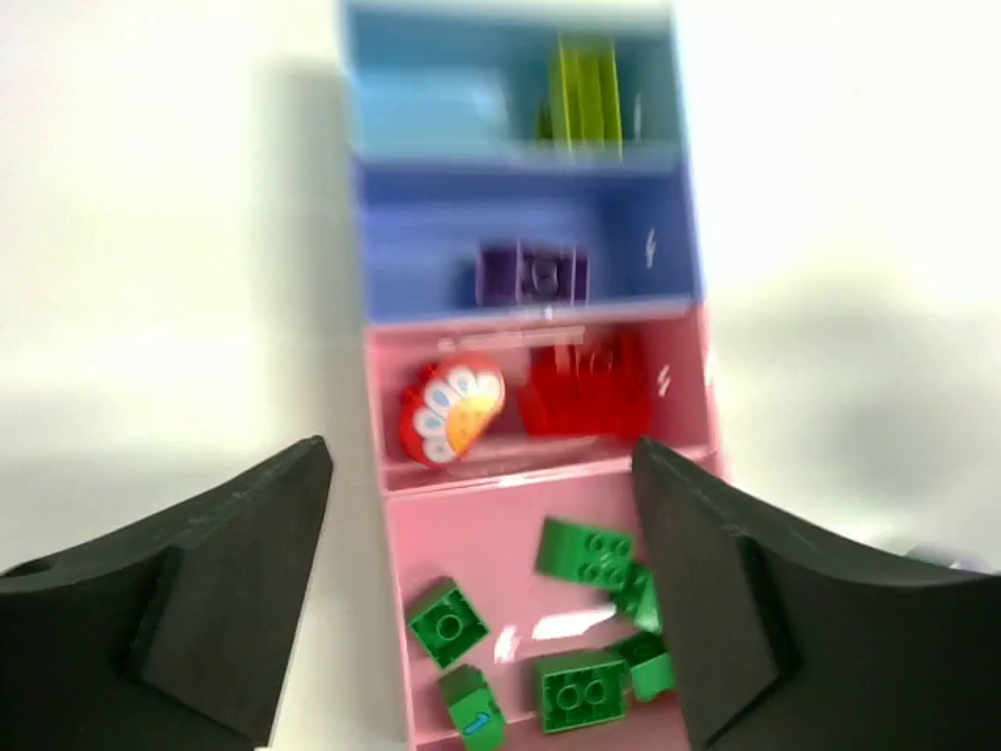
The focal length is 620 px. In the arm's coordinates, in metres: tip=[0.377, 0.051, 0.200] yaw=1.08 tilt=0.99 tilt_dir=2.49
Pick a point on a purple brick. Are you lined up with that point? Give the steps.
Purple brick: pixel (520, 273)
Going straight down, the gripper lands at: (416, 447)
Error right in the picture ≈ 0.050 m
Error up in the picture ≈ 0.087 m
Picture right, in the arm's axes = (cos(yaw), sin(yaw)) = (cos(1.08), sin(1.08)) = (0.471, 0.882)
Picture up, in the arm's axes = (-sin(yaw), cos(yaw)) = (-0.882, 0.471)
Move = error right × picture right + error up × picture up = 0.050 × (0.471, 0.882) + 0.087 × (-0.882, 0.471) = (-0.053, 0.085) m
Target = tip + move = (0.377, 0.051) + (-0.053, 0.085) = (0.324, 0.136) m
Length of the move = √((-0.053)² + 0.085²) = 0.100 m
Lined up (within 0.02 m)? 0.100 ≥ 0.02, so no
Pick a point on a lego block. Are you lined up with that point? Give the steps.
Lego block: pixel (443, 618)
Going straight down, the gripper lands at: (416, 447)
Error right in the picture ≈ 0.014 m
Error up in the picture ≈ -0.086 m
Picture right, in the arm's axes = (cos(yaw), sin(yaw)) = (cos(1.08), sin(1.08)) = (0.471, 0.882)
Picture up, in the arm's axes = (-sin(yaw), cos(yaw)) = (-0.882, 0.471)
Move = error right × picture right + error up × picture up = 0.014 × (0.471, 0.882) + (-0.086) × (-0.882, 0.471) = (0.082, -0.028) m
Target = tip + move = (0.377, 0.051) + (0.082, -0.028) = (0.459, 0.023) m
Length of the move = √(0.082² + (-0.028)²) = 0.087 m
Lined up (within 0.02 m)? 0.087 ≥ 0.02, so no
